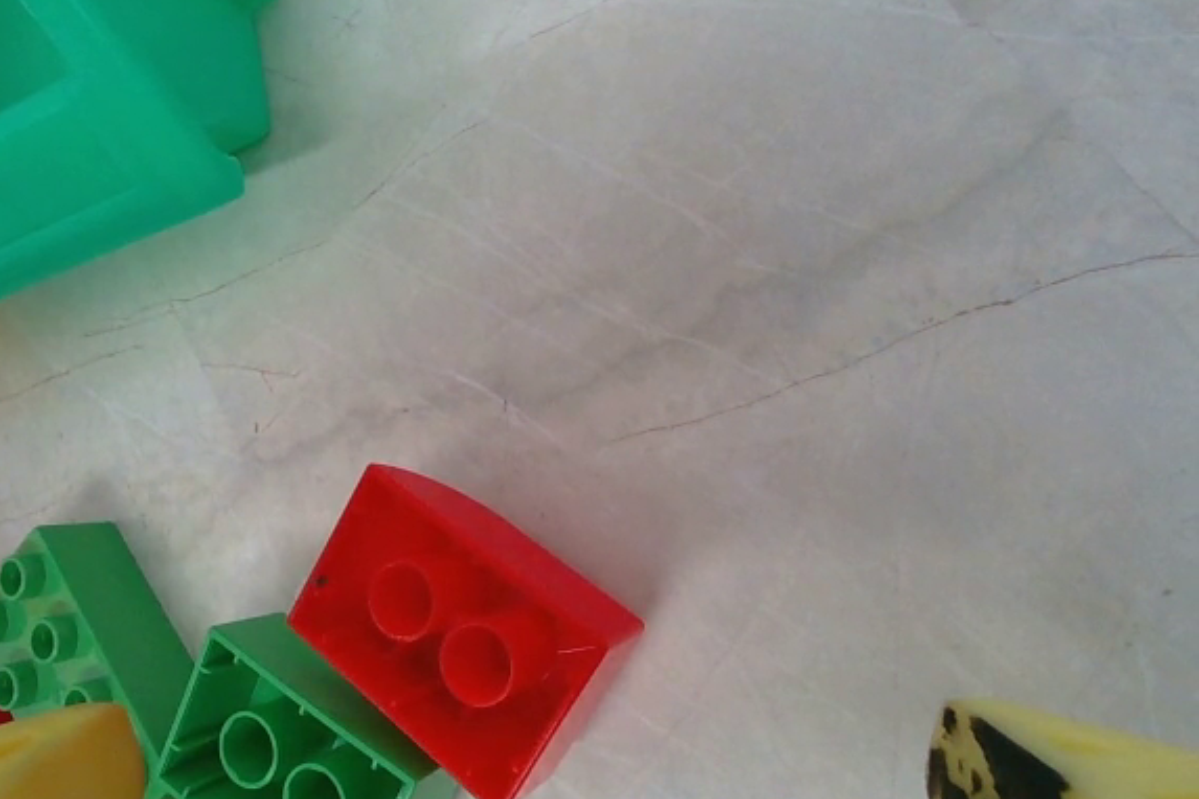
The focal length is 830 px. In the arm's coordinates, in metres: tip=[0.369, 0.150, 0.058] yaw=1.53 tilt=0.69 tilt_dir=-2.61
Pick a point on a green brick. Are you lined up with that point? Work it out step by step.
Green brick: pixel (281, 756)
Where the gripper would land, going straight down: (642, 678)
Gap right in the picture ~ -0.060 m
Gap up in the picture ~ -0.014 m
Picture right, in the arm's axes = (cos(yaw), sin(yaw)) = (cos(1.53), sin(1.53)) = (0.041, 0.999)
Picture up, in the arm's axes = (-sin(yaw), cos(yaw)) = (-0.999, 0.041)
Move = gap right * picture right + gap up * picture up = -0.060 * (0.041, 0.999) + (-0.014) * (-0.999, 0.041) = (0.012, -0.061) m
New position = tip + move = (0.369, 0.150) + (0.012, -0.061) = (0.381, 0.089) m
Distance to move = sqrt(0.012**2 + (-0.061)**2) = 0.062 m
Lined up (within 0.02 m)? 0.062 >= 0.02, so no
